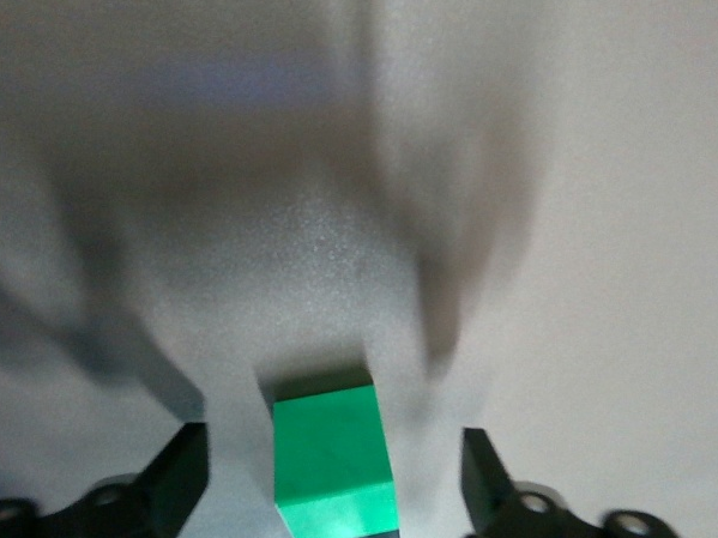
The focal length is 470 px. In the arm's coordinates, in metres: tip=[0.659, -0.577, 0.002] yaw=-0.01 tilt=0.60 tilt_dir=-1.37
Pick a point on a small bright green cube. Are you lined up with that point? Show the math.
Small bright green cube: pixel (335, 493)
Going straight down, the gripper lands at: (334, 458)
Gap right in the picture ≈ -0.001 m
Gap up in the picture ≈ 0.026 m, ignoring height (the point only appears below the landing spot because of the viewpoint)
Picture right, in the arm's axes = (cos(yaw), sin(yaw)) = (cos(-0.01), sin(-0.01)) = (1.000, -0.010)
Picture up, in the arm's axes = (-sin(yaw), cos(yaw)) = (0.010, 1.000)
Move = gap right · picture right + gap up · picture up = -0.001 · (1.000, -0.010) + 0.026 · (0.010, 1.000) = (-0.001, 0.026) m
New position = tip + move = (0.659, -0.577) + (-0.001, 0.026) = (0.658, -0.551) m
Length of the move = √((-0.001)² + 0.026²) = 0.026 m
Lined up (within 0.02 m)? 0.026 ≥ 0.02, so no
